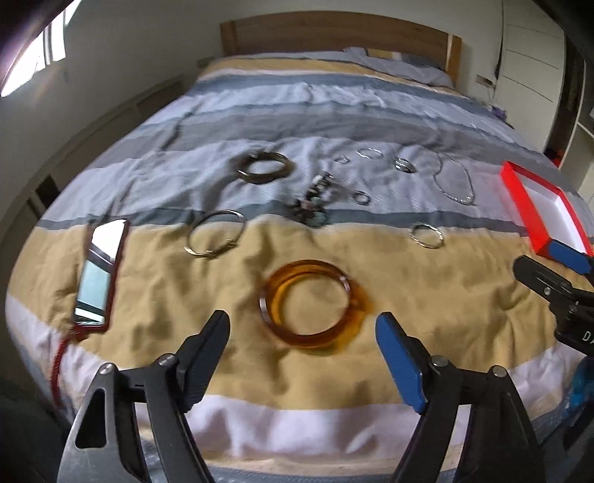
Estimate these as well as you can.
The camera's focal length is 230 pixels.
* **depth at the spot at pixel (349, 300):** 16.8 cm
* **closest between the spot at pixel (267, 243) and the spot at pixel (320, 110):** the spot at pixel (267, 243)
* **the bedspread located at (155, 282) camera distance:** 18.9 cm
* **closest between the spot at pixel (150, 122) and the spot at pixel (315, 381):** the spot at pixel (315, 381)
